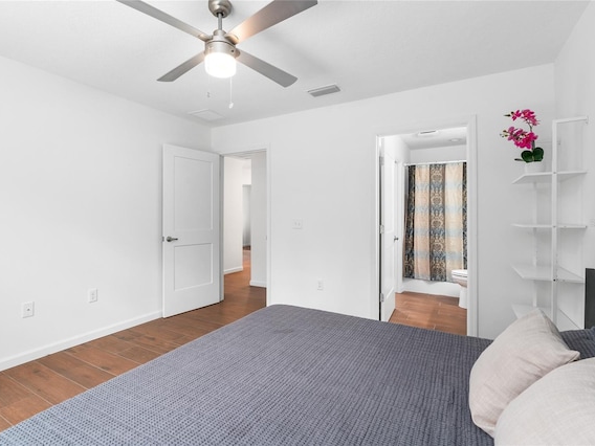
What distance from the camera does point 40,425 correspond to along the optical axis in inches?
36.8

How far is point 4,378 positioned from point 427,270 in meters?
5.01

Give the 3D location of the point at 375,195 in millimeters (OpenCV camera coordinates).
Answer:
(801, -286, 3282)

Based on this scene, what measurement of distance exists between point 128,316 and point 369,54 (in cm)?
342

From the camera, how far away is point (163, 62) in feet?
8.20

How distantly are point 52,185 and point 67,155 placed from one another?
310 millimetres

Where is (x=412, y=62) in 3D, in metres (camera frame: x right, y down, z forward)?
(0.91, -1.28, 2.54)

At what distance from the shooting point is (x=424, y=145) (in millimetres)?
5102

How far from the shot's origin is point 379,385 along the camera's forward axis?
1.22 metres

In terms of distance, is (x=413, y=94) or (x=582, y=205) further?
(x=413, y=94)

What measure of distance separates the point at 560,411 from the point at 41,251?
11.1ft

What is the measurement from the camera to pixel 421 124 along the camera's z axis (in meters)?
3.06

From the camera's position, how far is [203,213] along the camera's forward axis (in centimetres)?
411

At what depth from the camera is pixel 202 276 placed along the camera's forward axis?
412cm

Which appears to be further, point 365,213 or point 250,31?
point 365,213

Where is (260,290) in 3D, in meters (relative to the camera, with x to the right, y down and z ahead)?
(-0.61, 1.10, 5.13)

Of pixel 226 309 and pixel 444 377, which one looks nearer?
pixel 444 377

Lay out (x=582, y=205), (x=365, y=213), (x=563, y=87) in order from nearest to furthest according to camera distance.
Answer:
(x=582, y=205) < (x=563, y=87) < (x=365, y=213)

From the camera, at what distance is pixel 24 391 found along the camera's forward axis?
7.10ft

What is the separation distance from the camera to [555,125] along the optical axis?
2029 mm

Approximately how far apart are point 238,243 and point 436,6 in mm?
5473

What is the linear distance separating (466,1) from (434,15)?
18 cm

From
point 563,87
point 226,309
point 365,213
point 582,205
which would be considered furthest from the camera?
point 226,309
